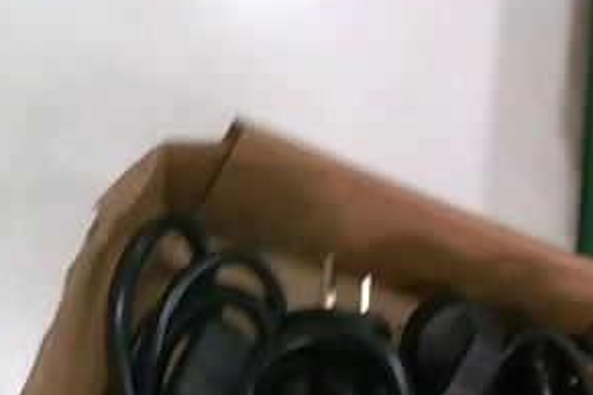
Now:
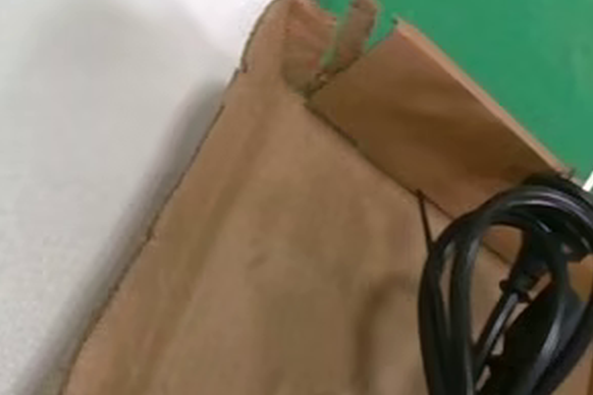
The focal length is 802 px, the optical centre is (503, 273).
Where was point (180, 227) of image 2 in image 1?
out of view
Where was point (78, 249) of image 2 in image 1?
[560, 24]
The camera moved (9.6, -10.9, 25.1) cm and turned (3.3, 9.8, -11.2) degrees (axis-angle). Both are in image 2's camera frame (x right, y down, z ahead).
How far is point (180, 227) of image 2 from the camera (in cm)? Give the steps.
Same point in image 1: out of view, so can't triangulate
Estimated depth: about 20.2 cm
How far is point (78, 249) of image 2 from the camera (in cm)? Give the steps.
Same point in image 1: (560, 24)
Lens distortion: small
Without the rotation = (560, 24) rotated by (-3.3, -9.8, 11.2) degrees = (466, 76)
Parallax in x = 466 - 78 = 388 px
Pixels from centre = 466 - 503 = -37 px
Depth = (focal length * move right - pixels from centre * move ahead) / parallax = (802 * 9.6 - (-37) * 25.1) / 388 = (7699.2 - (-928.7)) / 388 = 8627.9 / 388 = 22.2 cm
